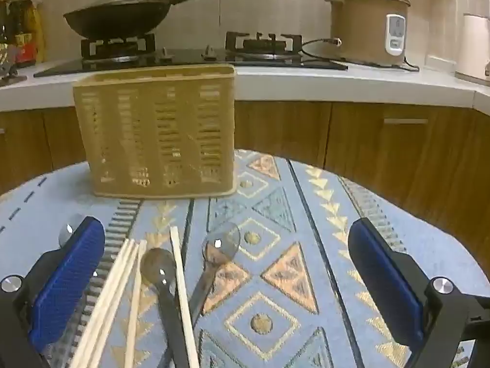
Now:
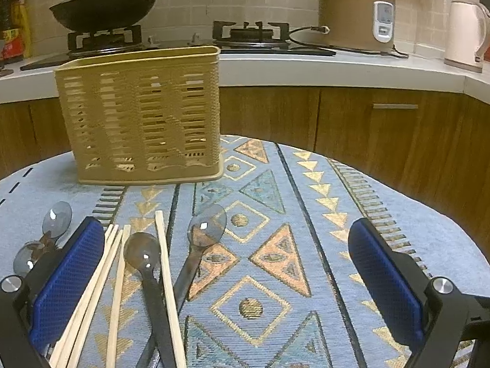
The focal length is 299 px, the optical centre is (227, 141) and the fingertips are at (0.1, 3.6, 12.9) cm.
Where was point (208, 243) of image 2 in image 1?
[222, 260]
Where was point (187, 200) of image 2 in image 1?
[201, 216]
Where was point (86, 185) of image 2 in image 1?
[101, 198]
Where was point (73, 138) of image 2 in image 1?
[89, 151]
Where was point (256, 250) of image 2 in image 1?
[267, 267]
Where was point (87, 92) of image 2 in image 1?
[104, 106]
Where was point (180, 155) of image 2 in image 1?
[195, 171]
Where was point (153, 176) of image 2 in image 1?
[168, 191]
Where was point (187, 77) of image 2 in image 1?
[203, 94]
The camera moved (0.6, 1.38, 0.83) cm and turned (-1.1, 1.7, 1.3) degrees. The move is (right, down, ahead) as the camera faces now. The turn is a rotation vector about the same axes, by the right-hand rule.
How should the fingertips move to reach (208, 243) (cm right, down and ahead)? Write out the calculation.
Match in image 1: (222, 260)
Lens distortion: too large to triangulate
Depth by eye ≈ 24.8 cm
Right of the camera ≈ -1.6 cm
Down from the camera ≈ 8.8 cm
From the fingertips = (right, down, depth) - fingertips = (-1.6, 8.8, 24.8) - (0.1, 3.6, 12.9) = (-1.7, 5.2, 11.9) cm
If I closed now, would that point be between the fingertips? no
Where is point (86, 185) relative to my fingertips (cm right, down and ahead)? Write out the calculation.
Match in image 1: (101, 198)
Lens distortion: large, but it has little effect on this depth
Without the rotation = (101, 198) rotated by (1.1, -1.7, -1.3) degrees = (92, 196)
Shift in y = 196 - 185 = 11 px
Pixels from centre = 196 - 141 = 55 px
Depth = (focal length * move down - pixels from centre * move ahead) / shift = (299 * 1.38 - 55 * 0.83) / 11 = (412.62 - 45.65) / 11 = 366.97 / 11 = 33.4 cm
Right of the camera ≈ -17.3 cm
Down from the camera ≈ 5.5 cm
From the fingertips = (right, down, depth) - fingertips = (-17.3, 5.5, 33.4) - (0.1, 3.6, 12.9) = (-17.4, 1.9, 20.5) cm
If I closed now, would that point be between the fingertips? no
